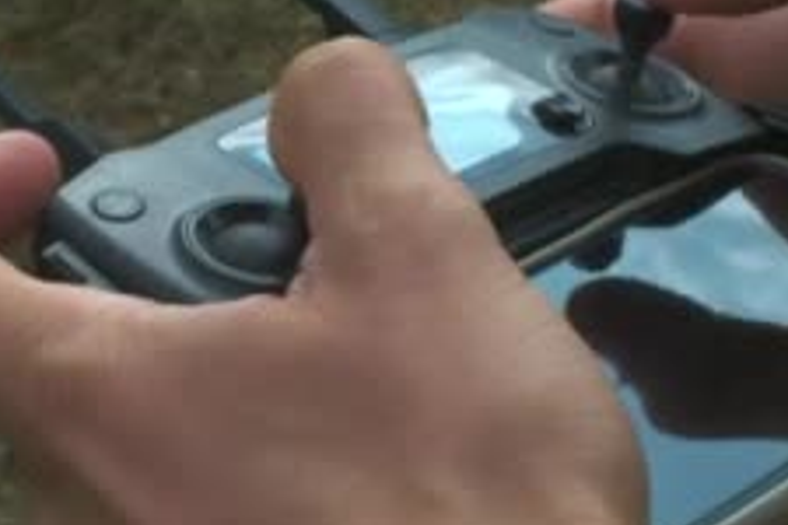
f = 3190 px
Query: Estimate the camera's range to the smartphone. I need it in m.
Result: ~0.540 m
